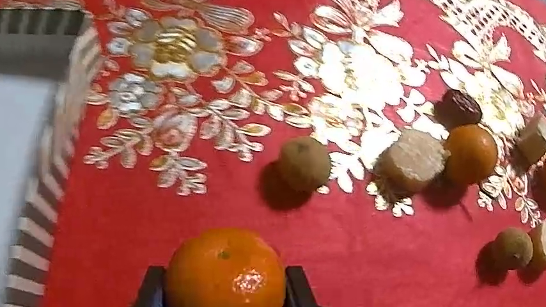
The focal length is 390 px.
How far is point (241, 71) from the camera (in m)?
0.210
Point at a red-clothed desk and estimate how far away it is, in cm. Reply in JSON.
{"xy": [128, 258], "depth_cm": 16.8}
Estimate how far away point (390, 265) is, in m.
0.177
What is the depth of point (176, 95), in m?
0.201
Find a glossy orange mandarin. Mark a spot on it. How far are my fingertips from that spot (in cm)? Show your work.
Where the fingertips would meet: at (225, 278), depth ≈ 13.1 cm
Glossy orange mandarin: at (224, 286), depth ≈ 9.8 cm
Ahead = object depth − fingertip depth = 9.8 − 13.1 = -3.3 cm
Right of the fingertips ≈ 0.0 cm
Down from the fingertips ≈ -0.7 cm
Total distance = √(ahead² + right² + down²) = √((-3.3)² + 0.0² + (-0.7)²) = 3.4 cm
